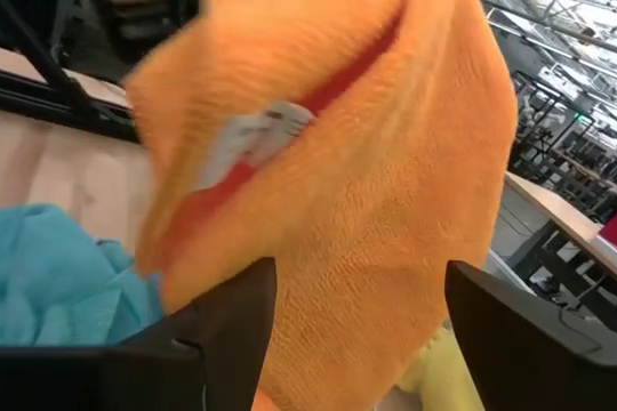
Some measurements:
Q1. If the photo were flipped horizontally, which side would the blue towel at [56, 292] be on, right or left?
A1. right

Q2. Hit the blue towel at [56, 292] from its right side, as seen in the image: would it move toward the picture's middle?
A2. no

